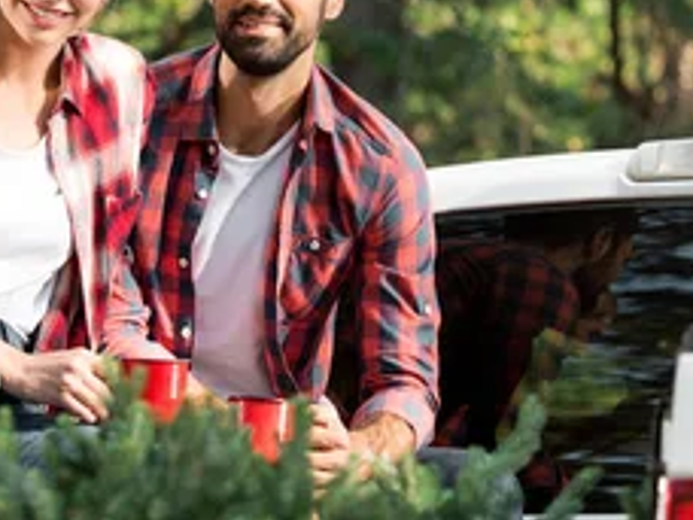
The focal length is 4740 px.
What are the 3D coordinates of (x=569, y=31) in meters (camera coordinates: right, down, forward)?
(2.11, -2.15, 44.78)

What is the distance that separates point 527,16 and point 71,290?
32448mm

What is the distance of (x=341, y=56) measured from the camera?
96.6ft

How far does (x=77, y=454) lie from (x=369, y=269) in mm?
2989

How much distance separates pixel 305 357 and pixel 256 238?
221 millimetres

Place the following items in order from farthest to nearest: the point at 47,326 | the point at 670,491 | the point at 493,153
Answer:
the point at 493,153
the point at 47,326
the point at 670,491

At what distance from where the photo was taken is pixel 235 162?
8.21m

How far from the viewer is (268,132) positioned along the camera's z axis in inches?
325

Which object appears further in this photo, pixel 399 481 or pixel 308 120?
pixel 308 120

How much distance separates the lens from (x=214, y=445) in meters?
4.81

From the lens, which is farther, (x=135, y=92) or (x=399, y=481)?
(x=135, y=92)

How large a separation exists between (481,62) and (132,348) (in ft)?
74.8

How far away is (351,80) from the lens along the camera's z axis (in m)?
30.6

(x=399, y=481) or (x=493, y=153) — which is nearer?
(x=399, y=481)

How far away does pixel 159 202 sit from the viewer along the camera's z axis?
8.06 meters

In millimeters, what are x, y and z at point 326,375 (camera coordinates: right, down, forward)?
(-34, 197, 8083)

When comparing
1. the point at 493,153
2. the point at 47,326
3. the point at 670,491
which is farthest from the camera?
the point at 493,153

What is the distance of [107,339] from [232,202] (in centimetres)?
66

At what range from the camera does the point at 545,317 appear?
8.16m

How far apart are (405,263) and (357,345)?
24 centimetres

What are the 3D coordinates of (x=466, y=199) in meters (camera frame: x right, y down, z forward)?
(0.21, -0.11, 8.47)

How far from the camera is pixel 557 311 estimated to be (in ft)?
26.6

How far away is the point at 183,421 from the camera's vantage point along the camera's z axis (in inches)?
192
